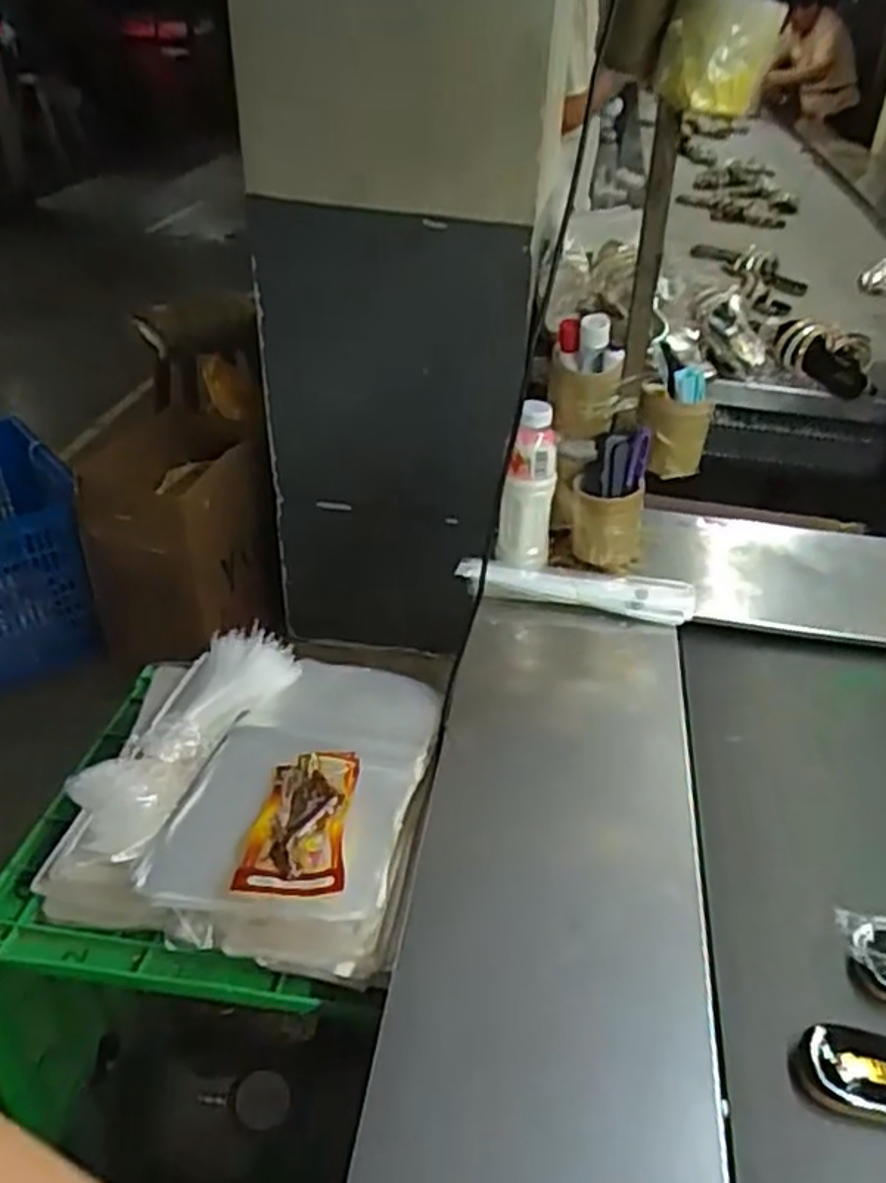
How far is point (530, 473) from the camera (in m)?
0.99
